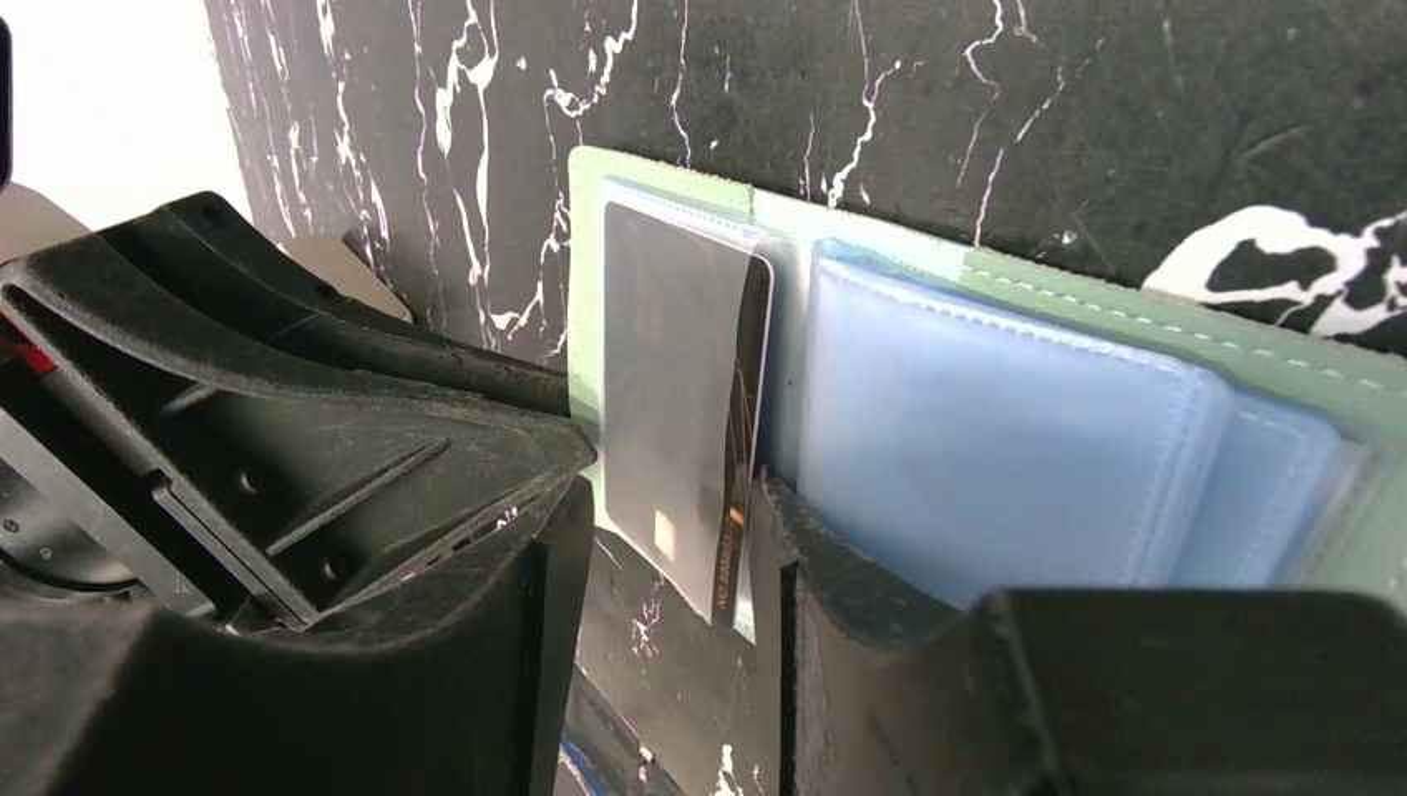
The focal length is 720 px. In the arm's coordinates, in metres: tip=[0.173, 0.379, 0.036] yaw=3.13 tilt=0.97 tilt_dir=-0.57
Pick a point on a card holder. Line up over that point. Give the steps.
Card holder: at (1012, 438)
Going straight down, the gripper lands at: (698, 477)
Offset right in the image: about 0.065 m
Offset up in the image: about 0.034 m
Image right, in the arm's axes = (cos(yaw), sin(yaw)) = (cos(3.13), sin(3.13)) = (-1.000, 0.012)
Image up, in the arm's axes = (-sin(yaw), cos(yaw)) = (-0.012, -1.000)
Move = offset right * image right + offset up * image up = 0.065 * (-1.000, 0.012) + 0.034 * (-0.012, -1.000) = (-0.065, -0.033) m
Goal = tip + move = (0.173, 0.379) + (-0.065, -0.033) = (0.108, 0.346) m
Distance to move = sqrt((-0.065)^2 + (-0.033)^2) = 0.073 m
Lined up already (within 0.02 m)? 0.073 >= 0.02, so no
